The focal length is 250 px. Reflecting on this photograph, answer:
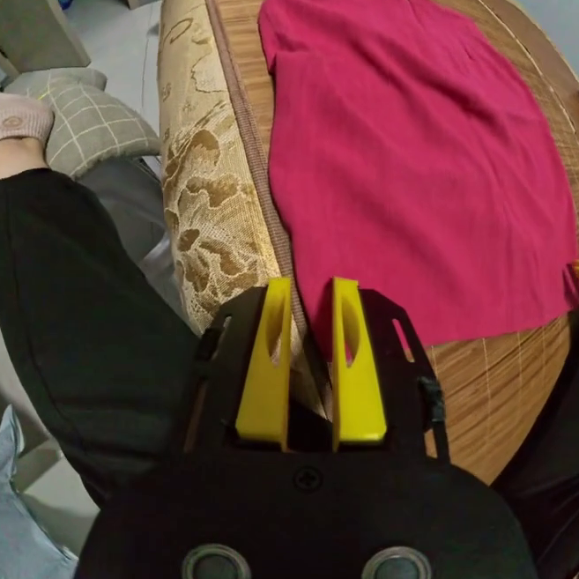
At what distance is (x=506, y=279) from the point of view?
25.5cm

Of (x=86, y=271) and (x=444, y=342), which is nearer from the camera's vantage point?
(x=86, y=271)

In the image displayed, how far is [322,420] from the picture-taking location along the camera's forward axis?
0.23 meters

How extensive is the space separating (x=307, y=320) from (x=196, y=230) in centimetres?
14.7

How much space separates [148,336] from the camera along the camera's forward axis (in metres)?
0.19

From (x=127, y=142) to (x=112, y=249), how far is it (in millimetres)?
217

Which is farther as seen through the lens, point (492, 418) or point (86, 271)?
point (492, 418)

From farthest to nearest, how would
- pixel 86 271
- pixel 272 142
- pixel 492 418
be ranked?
1. pixel 492 418
2. pixel 272 142
3. pixel 86 271

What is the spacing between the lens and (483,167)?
25.6 cm

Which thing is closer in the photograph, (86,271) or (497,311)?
(86,271)

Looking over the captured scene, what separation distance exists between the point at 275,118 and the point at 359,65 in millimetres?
159

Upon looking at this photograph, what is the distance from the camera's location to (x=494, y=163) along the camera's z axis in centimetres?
26.2

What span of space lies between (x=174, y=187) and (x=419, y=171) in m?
0.29

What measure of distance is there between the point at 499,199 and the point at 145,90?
4.544 feet

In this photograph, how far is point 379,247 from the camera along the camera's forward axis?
0.793 feet

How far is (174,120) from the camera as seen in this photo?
253mm

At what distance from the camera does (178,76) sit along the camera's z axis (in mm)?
244

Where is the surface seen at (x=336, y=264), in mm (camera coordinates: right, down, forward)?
(45, -24, 236)

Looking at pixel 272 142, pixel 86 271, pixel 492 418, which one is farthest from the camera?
pixel 492 418

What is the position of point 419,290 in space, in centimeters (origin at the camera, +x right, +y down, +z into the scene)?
(14.0, 0.1, 24.4)

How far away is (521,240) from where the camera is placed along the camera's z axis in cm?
25.5

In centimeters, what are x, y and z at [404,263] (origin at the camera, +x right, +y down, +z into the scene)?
(12.0, -2.7, 24.2)

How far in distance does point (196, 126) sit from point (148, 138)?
17.0 centimetres
